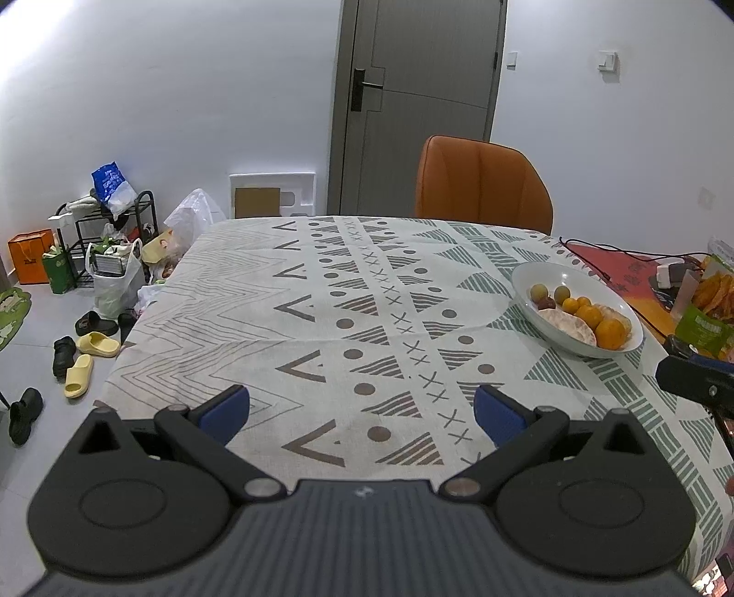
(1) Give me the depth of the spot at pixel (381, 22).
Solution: 130 cm
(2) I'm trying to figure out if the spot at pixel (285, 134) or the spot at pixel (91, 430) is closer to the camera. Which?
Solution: the spot at pixel (91, 430)
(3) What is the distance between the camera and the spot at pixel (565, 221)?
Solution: 124 cm
